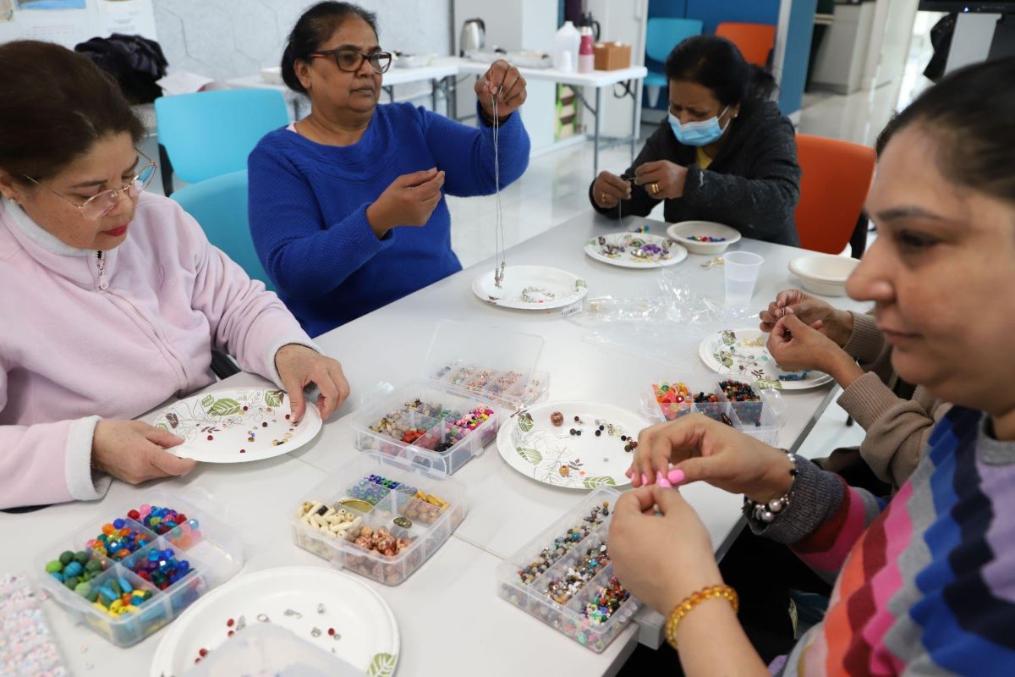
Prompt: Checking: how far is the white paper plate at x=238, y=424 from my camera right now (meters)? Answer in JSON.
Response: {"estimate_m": 1.091}

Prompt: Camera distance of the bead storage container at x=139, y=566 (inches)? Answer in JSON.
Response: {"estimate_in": 34.6}

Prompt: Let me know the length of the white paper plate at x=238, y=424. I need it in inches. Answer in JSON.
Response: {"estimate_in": 7.2}

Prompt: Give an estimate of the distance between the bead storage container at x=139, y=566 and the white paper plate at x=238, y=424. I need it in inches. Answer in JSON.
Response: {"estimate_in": 9.5}

